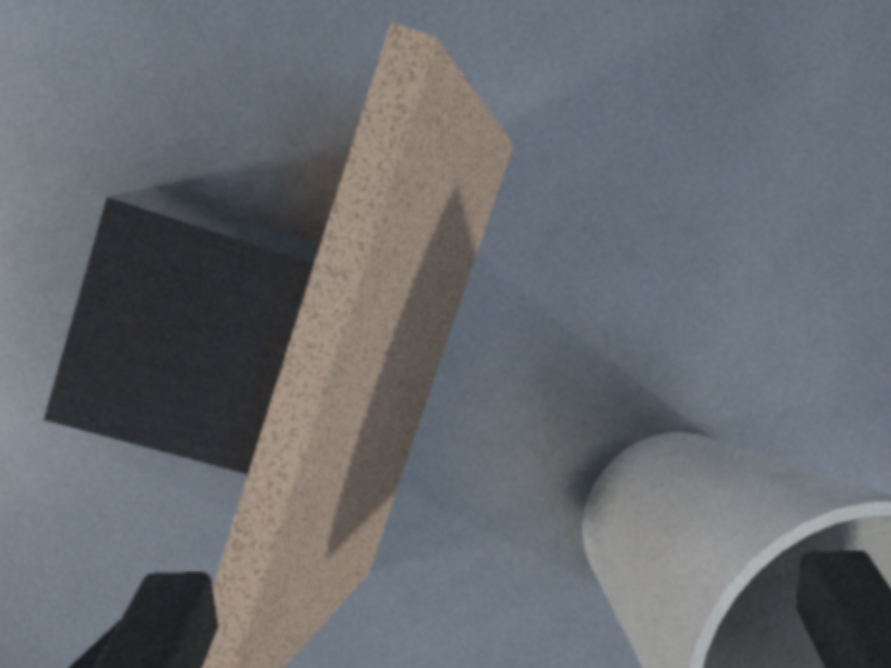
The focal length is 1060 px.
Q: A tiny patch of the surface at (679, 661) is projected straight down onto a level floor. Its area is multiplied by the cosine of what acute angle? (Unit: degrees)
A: about 84 deg
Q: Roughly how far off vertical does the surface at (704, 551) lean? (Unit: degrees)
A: about 6 deg
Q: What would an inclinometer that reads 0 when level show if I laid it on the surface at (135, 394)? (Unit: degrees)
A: about 0 deg
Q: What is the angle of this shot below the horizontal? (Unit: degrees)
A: about 76 deg
